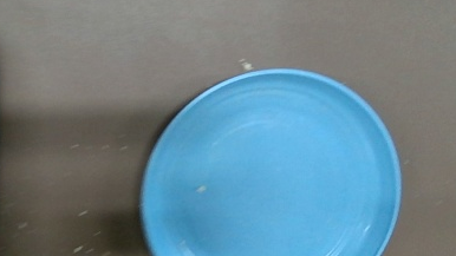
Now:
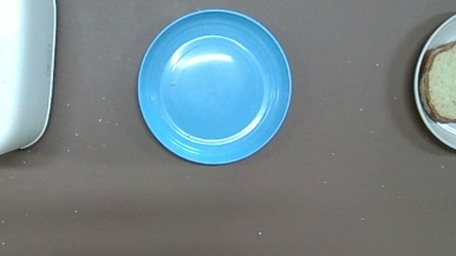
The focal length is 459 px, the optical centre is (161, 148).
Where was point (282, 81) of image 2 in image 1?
[385, 184]
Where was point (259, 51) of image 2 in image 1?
[346, 133]
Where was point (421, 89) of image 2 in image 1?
out of view
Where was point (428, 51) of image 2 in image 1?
out of view
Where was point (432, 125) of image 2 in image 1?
out of view
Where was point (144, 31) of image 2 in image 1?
[151, 99]
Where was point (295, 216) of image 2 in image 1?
out of view
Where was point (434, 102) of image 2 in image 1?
out of view
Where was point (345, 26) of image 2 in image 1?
out of view
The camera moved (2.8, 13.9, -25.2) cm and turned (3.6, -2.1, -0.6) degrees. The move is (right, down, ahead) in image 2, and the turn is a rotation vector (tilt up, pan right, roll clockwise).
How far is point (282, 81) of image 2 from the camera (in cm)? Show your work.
In image 1: (385, 184)
Lens distortion: small
With the camera's turn undone = (385, 184) rotated by (-3.6, 2.1, 0.6) degrees = (407, 217)
Disparity in y = 217 − 81 = 136 px
Pixels from centre = 217 − 148 = 69 px
Depth = (focal length × move down − pixels from centre × move ahead) / disparity = (459 × 13.9 − 69 × (-25.2)) / 136 = (6380.1 − (-1738.8)) / 136 = 8118.9 / 136 = 59.7 cm
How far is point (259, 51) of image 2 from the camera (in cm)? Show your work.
In image 1: (346, 133)
Lens distortion: small
With the camera's turn undone = (346, 133) rotated by (-3.6, 2.1, 0.6) degrees = (366, 164)
Disparity in y = 164 − 51 = 113 px
Pixels from centre = 164 − 148 = 16 px
Depth = (focal length × move down − pixels from centre × move ahead) / disparity = (459 × 13.9 − 16 × (-25.2)) / 113 = (6380.1 − (-403.2)) / 113 = 6783.3 / 113 = 60.0 cm
